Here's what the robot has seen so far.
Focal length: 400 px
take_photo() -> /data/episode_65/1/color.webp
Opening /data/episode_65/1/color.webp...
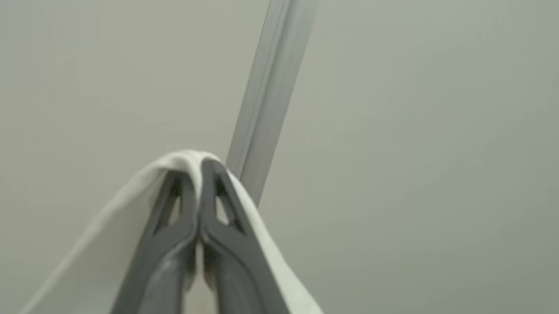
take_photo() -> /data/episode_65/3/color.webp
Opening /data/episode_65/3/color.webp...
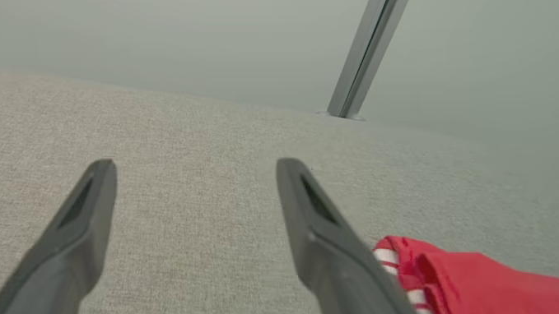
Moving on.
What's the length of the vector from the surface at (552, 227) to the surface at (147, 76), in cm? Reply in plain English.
Estimated: 61.0 cm.

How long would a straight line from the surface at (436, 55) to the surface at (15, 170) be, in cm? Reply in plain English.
Close to 73.5 cm.

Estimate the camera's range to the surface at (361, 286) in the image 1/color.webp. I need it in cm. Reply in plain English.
I'd estimate 74.3 cm.

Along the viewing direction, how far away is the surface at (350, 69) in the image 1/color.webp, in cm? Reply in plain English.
It's roughly 60.3 cm from the lens.

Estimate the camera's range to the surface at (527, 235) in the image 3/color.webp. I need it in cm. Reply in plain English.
The surface at (527, 235) in the image 3/color.webp sits about 35.2 cm away.

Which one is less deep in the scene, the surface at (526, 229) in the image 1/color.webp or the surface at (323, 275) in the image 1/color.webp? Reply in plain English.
The surface at (323, 275) in the image 1/color.webp is nearer the lens.

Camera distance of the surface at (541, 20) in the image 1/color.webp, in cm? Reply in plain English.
77.9 cm from the camera.

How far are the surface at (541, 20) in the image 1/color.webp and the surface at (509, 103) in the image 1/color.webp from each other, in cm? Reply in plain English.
Close to 16.3 cm.

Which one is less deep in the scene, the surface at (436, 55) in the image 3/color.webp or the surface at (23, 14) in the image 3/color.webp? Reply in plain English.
The surface at (23, 14) in the image 3/color.webp sits closer.

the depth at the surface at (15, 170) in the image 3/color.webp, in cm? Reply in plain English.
About 25.4 cm from the camera.

